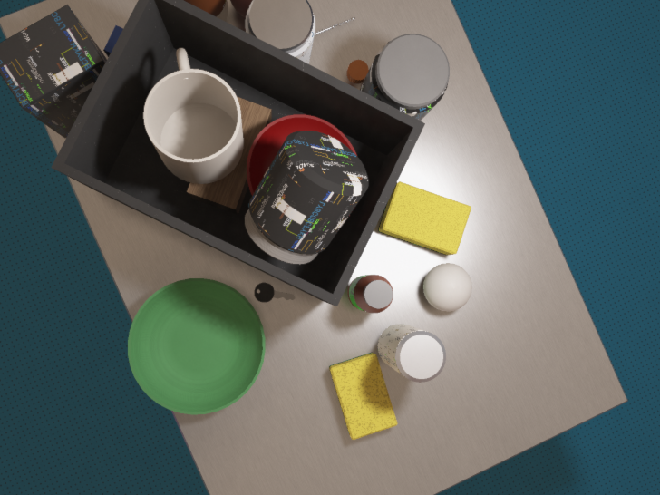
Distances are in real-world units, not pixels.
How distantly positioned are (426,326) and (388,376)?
0.07m

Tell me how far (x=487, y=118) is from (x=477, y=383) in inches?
12.76

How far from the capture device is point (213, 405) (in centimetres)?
85.3

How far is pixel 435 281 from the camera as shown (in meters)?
0.86

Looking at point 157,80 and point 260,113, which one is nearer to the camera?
point 260,113

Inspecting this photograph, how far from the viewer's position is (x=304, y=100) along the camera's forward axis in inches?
33.14

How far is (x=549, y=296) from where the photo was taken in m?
0.92

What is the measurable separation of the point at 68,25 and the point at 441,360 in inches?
19.46

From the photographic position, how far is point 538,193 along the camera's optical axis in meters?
1.60

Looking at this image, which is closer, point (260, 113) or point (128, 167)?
point (260, 113)

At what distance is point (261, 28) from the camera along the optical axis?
0.77 m

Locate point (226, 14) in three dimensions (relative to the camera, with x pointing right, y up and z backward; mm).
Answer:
(-122, 275, -893)

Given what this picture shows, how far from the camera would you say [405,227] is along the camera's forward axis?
2.853 feet

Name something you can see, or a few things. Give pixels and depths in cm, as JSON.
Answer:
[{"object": "sponge", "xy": [424, 218], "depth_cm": 87.2}, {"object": "ball", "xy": [447, 286], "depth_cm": 85.5}, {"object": "jar", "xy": [283, 21], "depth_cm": 76.8}]

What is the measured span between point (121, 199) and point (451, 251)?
0.38m

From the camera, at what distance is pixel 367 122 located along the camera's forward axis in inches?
31.79

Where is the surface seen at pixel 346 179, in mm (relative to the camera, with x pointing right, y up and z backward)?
(15, 62, -689)
